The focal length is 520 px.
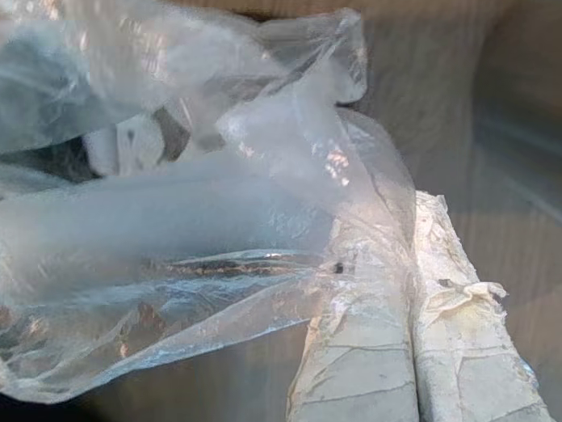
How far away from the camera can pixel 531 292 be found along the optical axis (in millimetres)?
598

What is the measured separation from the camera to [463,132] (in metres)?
0.56

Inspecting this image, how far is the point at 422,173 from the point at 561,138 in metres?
0.28

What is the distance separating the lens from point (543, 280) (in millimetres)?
592

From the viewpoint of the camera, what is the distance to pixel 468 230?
590 mm

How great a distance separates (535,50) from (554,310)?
36.5 centimetres

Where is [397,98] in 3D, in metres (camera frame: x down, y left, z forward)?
(-0.124, -0.129, 0.566)

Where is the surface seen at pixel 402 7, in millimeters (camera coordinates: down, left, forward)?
(-212, -128, 541)

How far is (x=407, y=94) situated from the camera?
0.56 m

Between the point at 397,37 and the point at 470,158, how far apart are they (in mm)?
155

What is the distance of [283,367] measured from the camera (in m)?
0.67

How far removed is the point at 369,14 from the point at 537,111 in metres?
0.26

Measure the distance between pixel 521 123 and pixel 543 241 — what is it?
258mm

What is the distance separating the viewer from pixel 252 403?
2.306 feet

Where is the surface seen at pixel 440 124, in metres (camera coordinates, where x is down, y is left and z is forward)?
(-0.097, -0.178, 0.565)

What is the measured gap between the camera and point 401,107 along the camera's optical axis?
56.8 cm

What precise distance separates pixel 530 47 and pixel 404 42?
0.18 metres

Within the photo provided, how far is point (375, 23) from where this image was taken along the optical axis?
1.803 ft
